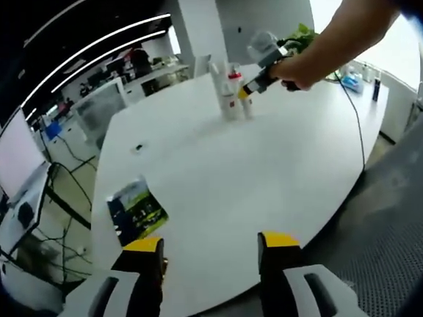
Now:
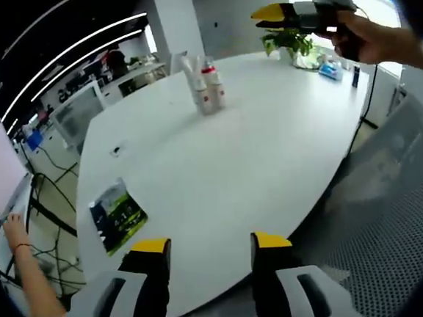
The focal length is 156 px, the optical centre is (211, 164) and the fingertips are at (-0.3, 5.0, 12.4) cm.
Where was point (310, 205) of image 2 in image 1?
[326, 218]
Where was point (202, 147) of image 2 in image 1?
[225, 153]
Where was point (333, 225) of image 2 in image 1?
[347, 237]
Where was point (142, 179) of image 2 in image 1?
[163, 178]
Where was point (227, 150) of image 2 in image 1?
[250, 157]
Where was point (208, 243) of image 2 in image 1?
[223, 245]
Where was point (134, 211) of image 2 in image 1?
[154, 209]
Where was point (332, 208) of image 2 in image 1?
[347, 222]
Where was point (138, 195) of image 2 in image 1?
[158, 193]
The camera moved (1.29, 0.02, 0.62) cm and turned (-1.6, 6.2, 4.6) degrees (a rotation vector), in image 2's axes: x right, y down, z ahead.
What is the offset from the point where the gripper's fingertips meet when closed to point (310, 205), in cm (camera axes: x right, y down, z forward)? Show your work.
In image 1: (326, 218)
Lens distortion: too large to triangulate
Estimated depth ≈ 20.9 cm
Right of the camera ≈ 16.0 cm
Down from the camera ≈ 6.6 cm
Offset = (right, down, depth) − fingertips = (16.0, 6.6, 20.9) − (-0.3, 5.0, 12.4) = (16.3, 1.6, 8.5) cm
If I closed now, would that point be between the fingertips? no
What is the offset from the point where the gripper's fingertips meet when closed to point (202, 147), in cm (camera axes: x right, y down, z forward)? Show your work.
In image 1: (225, 153)
Lens distortion: small
Corrected for the turn = (225, 153) rotated by (1.6, -6.2, -4.6) degrees = (207, 148)
Disparity in x = 207 − 202 = 5 px, too small to triangulate
Estimated depth ≈ 34.9 cm
Right of the camera = (x − centre x) × depth / focal length = (202 − 211) × 34.9 / 156 = -2.0 cm
Down from the camera = (y − centre y) × depth / focal length = (147 − 164) × 34.9 / 156 = -3.8 cm
Offset = (right, down, depth) − fingertips = (-2.0, -3.8, 34.9) − (-0.3, 5.0, 12.4) = (-1.7, -8.8, 22.5) cm
If I closed now, would that point be between the fingertips? no
